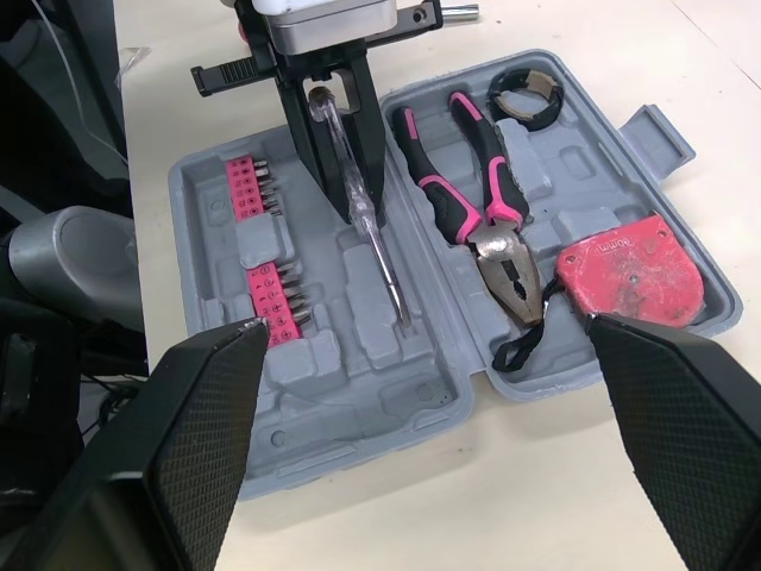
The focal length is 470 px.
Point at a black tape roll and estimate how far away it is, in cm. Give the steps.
Pixel: (529, 80)
Endpoints: (490, 88), (561, 109)
Size in pixels = sqrt((561 - 490)**2 + (109 - 88)**2) = 74 px
Real size ~ 4.4 cm
Distance = focal length * real size / size in pixels = 470 * 4.4 / 74 = 27.9 cm
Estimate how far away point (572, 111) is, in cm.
27.4
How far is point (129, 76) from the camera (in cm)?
35.7
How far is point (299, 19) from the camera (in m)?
0.15
